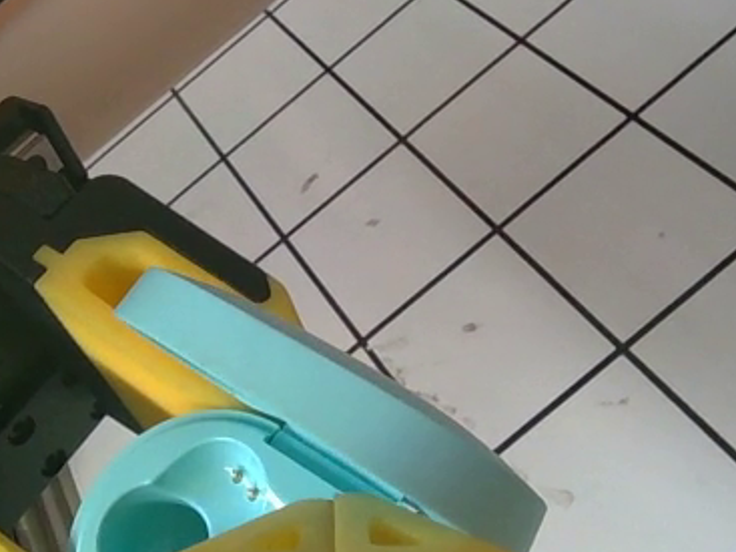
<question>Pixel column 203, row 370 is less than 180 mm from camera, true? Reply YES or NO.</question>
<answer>YES.</answer>
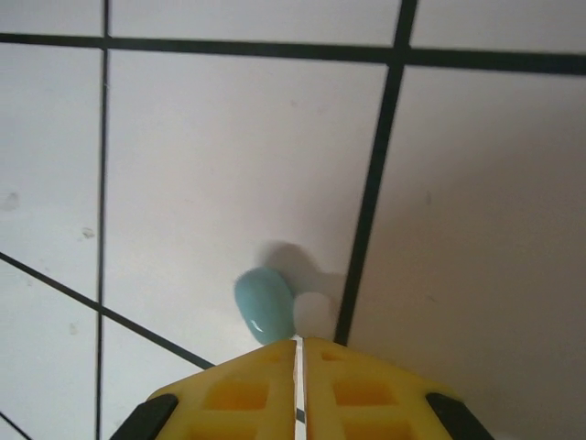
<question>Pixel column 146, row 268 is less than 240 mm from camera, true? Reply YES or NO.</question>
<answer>YES.</answer>
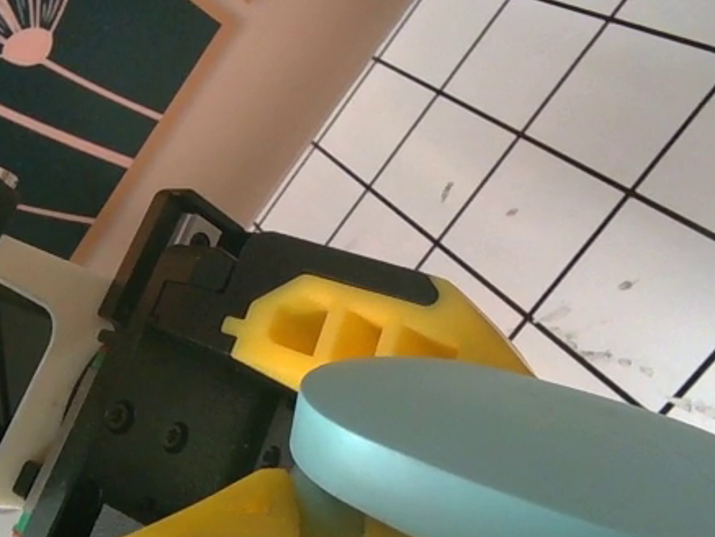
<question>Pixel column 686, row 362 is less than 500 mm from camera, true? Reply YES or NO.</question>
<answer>YES.</answer>
